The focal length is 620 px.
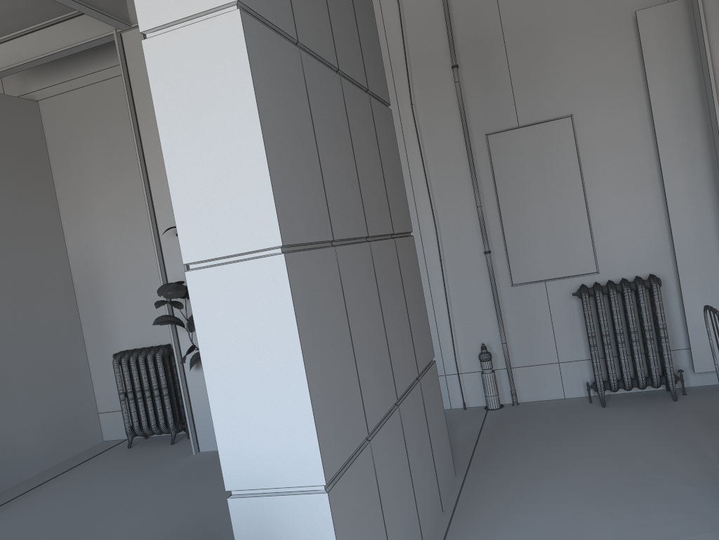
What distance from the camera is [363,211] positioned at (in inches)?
119

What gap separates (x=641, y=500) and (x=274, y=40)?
2.91 m

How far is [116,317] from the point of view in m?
6.66

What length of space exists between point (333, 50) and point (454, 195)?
8.91 ft

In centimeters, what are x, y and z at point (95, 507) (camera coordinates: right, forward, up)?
(-200, 472, -180)

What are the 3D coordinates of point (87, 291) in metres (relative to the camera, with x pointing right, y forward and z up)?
(-2.95, 6.74, -0.23)

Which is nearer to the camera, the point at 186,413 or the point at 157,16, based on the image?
the point at 157,16

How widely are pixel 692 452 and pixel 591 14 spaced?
11.2 ft

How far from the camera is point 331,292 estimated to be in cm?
243

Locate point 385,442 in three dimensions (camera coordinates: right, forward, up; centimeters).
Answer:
(12, 279, -77)

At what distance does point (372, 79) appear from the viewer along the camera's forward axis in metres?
3.64

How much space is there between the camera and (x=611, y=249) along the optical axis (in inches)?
203

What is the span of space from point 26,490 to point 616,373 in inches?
205

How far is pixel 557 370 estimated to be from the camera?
5.35 meters

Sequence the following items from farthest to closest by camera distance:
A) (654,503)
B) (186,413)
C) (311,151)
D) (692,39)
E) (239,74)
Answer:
(186,413), (692,39), (654,503), (311,151), (239,74)

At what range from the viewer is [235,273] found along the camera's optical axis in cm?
214

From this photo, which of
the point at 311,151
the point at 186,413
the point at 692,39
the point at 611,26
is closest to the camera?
the point at 311,151

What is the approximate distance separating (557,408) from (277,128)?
385 centimetres

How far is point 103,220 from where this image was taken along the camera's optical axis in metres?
6.60

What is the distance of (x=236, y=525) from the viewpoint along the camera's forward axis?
87.3 inches

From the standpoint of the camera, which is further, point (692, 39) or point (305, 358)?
point (692, 39)

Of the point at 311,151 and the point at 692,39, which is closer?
the point at 311,151

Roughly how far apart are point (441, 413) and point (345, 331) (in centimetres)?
167
